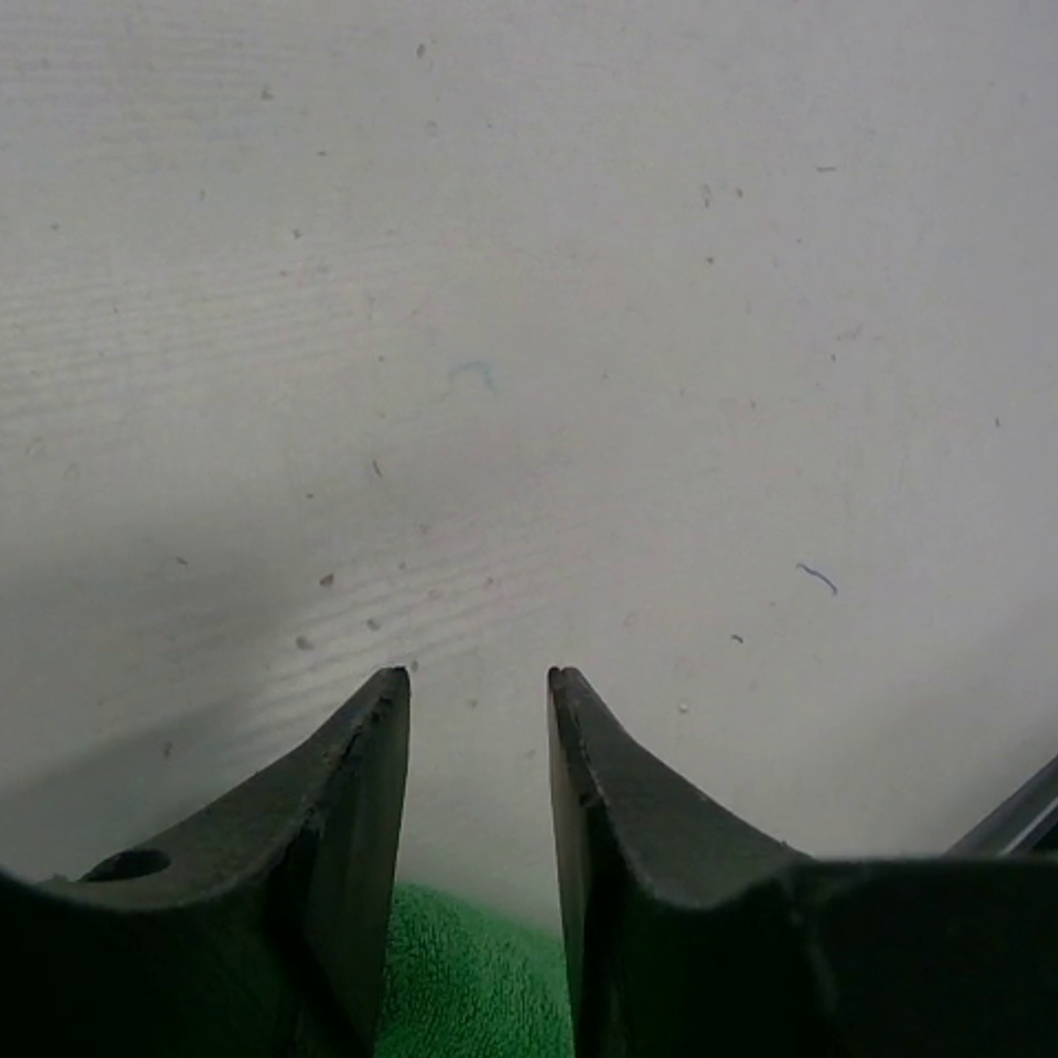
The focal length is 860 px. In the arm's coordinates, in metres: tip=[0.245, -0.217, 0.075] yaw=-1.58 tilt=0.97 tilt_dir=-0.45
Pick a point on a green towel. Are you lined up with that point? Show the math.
Green towel: at (477, 981)
Spot straight below the gripper: (342, 638)
Error right in the picture: about 0.033 m
Error up in the picture: about -0.087 m
Picture right, in the arm's axes = (cos(yaw), sin(yaw)) = (cos(-1.58), sin(-1.58)) = (-0.009, -1.000)
Picture up, in the arm's axes = (-sin(yaw), cos(yaw)) = (1.000, -0.009)
Move = error right * picture right + error up * picture up = 0.033 * (-0.009, -1.000) + (-0.087) * (1.000, -0.009) = (-0.087, -0.032) m
Target = tip + move = (0.245, -0.217) + (-0.087, -0.032) = (0.158, -0.249) m
Distance to move = sqrt((-0.087)^2 + (-0.032)^2) = 0.093 m
Lined up (within 0.02 m)? 0.093 >= 0.02, so no
